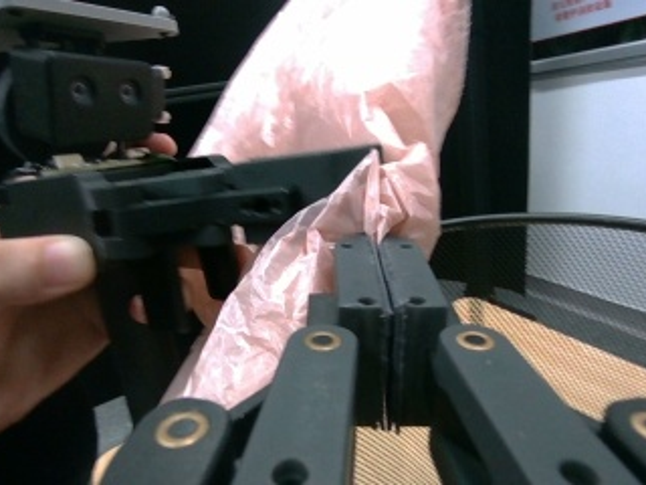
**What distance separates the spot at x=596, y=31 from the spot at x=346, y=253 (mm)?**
1706 millimetres

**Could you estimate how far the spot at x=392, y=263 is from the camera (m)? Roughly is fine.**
0.09 metres

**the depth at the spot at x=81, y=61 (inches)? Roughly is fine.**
6 inches

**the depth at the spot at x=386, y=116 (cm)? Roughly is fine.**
15 centimetres

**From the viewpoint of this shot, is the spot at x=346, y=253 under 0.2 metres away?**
yes

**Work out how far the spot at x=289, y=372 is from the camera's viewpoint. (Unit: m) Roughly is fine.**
0.06 metres

